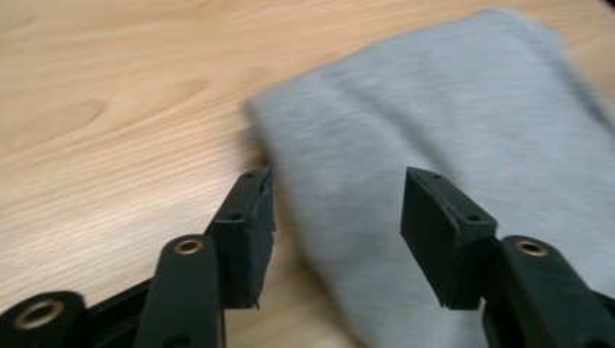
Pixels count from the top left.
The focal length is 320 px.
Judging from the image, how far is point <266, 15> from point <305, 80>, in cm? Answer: 7cm
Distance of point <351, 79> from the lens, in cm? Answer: 17cm
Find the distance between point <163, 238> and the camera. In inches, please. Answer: 5in
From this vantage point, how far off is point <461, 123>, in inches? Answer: 7in
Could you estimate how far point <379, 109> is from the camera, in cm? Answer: 17cm
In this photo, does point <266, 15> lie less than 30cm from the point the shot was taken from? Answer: yes
